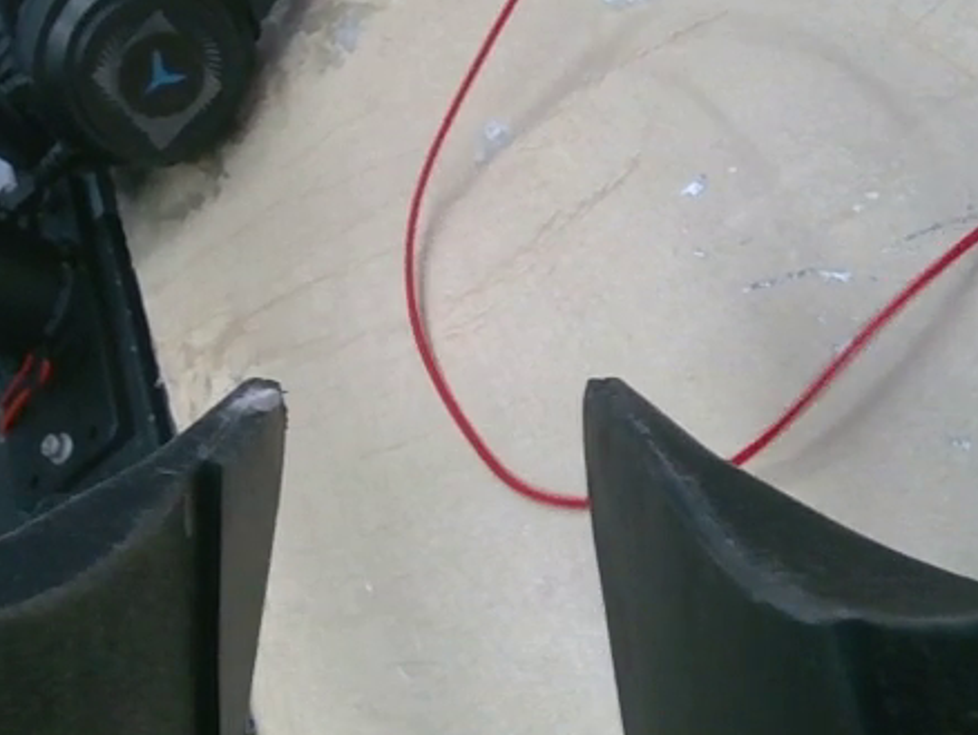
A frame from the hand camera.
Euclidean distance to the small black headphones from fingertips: 29.9 cm
